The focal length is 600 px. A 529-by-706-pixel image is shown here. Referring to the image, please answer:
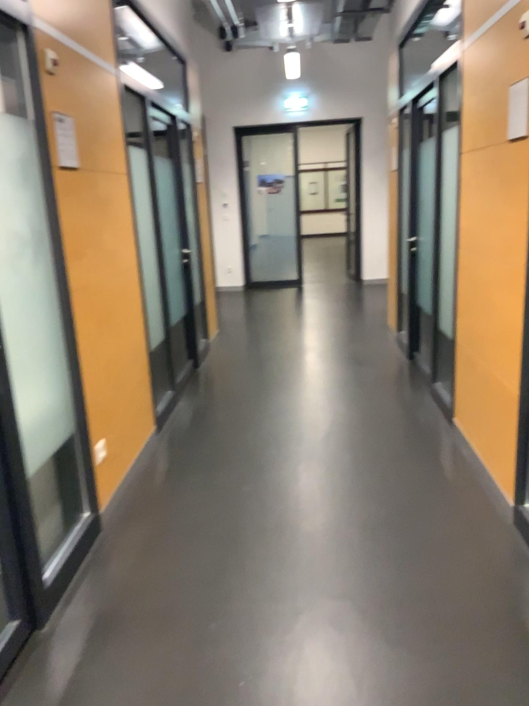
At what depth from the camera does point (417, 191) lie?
13.6ft

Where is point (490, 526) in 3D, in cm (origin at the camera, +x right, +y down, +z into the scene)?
(96, 73, 254)

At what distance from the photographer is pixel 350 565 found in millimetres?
2321

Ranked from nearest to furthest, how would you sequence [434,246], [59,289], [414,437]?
1. [59,289]
2. [414,437]
3. [434,246]

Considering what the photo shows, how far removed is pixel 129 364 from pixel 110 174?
1035 millimetres

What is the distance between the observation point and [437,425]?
141 inches

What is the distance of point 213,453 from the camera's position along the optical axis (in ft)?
11.2

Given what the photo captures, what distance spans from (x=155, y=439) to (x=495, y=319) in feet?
6.69

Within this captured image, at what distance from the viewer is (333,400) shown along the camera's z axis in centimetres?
416

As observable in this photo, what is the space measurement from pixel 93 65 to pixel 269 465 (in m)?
2.16

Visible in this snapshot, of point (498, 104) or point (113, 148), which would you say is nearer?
point (498, 104)

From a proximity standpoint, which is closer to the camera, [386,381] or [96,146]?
[96,146]

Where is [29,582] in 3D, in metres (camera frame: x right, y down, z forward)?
(-0.81, 0.79, 2.06)

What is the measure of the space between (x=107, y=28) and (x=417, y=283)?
2463 mm

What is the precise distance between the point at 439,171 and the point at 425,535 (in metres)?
2.22

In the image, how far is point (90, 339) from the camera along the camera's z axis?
8.97 ft

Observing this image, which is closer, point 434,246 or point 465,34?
point 465,34

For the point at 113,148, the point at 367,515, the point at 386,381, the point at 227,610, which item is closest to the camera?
the point at 227,610

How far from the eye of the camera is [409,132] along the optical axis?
444cm

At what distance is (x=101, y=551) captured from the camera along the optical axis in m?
2.52

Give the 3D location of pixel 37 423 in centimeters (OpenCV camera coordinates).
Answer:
(-84, 26, 222)

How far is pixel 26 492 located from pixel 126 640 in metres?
0.60

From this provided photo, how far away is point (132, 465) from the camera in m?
3.27
